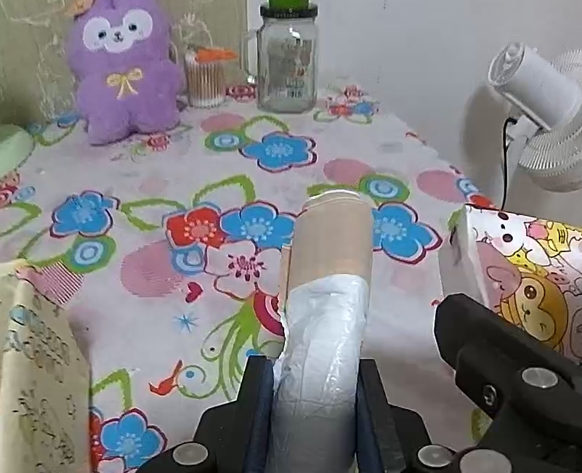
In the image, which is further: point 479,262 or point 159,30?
point 159,30

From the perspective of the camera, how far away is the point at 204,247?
0.36 meters

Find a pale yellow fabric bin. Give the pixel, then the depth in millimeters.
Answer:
(39, 357), 178 millimeters

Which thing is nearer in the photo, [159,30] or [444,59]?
[159,30]

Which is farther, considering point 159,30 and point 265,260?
point 159,30

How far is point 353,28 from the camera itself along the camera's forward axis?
2.183 ft

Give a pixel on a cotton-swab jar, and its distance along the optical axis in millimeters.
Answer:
[205,78], 565 millimeters

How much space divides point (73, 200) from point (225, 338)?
0.797 feet

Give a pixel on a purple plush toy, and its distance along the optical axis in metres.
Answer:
(124,58), 0.482 metres

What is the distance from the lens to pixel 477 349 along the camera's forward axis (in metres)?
0.09

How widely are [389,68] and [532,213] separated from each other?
0.66 metres

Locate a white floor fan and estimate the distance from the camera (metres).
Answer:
(563, 109), 0.638 metres

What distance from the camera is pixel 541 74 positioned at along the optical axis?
613 mm

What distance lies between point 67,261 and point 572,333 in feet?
1.18

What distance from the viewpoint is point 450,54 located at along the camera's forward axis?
73.9cm

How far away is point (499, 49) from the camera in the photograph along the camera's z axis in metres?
0.76

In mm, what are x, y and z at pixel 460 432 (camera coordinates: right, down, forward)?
(98, 113, 228)

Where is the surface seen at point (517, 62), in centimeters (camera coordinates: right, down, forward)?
(36.1, -28.5, 61.5)

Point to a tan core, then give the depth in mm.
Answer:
(332, 240), 131 mm

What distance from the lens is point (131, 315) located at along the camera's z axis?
0.30m

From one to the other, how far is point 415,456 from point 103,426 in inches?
8.69

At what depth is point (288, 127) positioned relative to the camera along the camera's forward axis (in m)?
0.54
